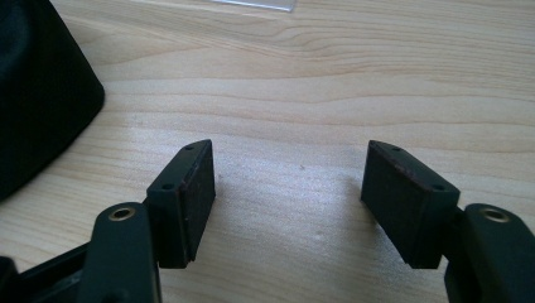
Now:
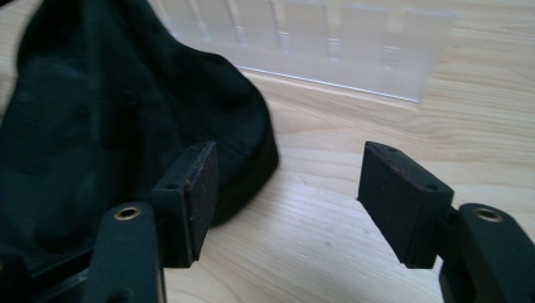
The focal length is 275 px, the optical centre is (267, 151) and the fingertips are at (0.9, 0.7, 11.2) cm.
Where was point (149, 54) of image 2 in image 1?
out of view
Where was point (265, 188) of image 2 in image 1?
[80, 140]
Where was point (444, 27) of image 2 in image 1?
out of view
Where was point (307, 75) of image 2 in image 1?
out of view
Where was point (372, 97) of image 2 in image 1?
[236, 9]
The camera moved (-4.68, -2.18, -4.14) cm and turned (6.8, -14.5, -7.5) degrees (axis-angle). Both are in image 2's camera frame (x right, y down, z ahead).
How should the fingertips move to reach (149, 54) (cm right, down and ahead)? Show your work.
Same point in image 1: out of view, so can't triangulate
Depth by eye ≈ 14.3 cm
Right of the camera = (x − centre x) × depth ÷ focal length = (149 − 267) × 14.3 ÷ 275 = -6.1 cm
Down from the camera = (y − centre y) × depth ÷ focal length = (54 − 151) × 14.3 ÷ 275 = -5.0 cm
From the fingertips = (right, down, depth) − fingertips = (-6.1, -5.0, 14.3) − (0.9, 0.7, 11.2) = (-7.0, -5.7, 3.1) cm
Would closing now pinch that exact spot? no
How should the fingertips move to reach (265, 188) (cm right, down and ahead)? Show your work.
Same point in image 1: (80, 140)
Lens distortion: small
With the camera's turn undone = (80, 140) rotated by (-6.8, 14.5, 7.5) degrees = (169, 155)
Disparity in x = 169 − 265 = -96 px
Pixels from centre = 169 − 267 = -98 px
Depth = (focal length × move right − pixels from centre × move ahead) ÷ disparity = (275 × (-4.68) − (-98) × (-4.14)) ÷ (-96) = (-1287 − 405.72) ÷ (-96) = -1692.72 ÷ (-96) = 17.6 cm
Right of the camera = (x − centre x) × depth ÷ focal length = (265 − 267) × 17.6 ÷ 275 = -0.1 cm
Down from the camera = (y − centre y) × depth ÷ focal length = (188 − 151) × 17.6 ÷ 275 = 2.4 cm
From the fingertips = (right, down, depth) − fingertips = (-0.1, 2.4, 17.6) − (0.9, 0.7, 11.2) = (-1.0, 1.7, 6.4) cm
Would closing now pinch that exact spot? no
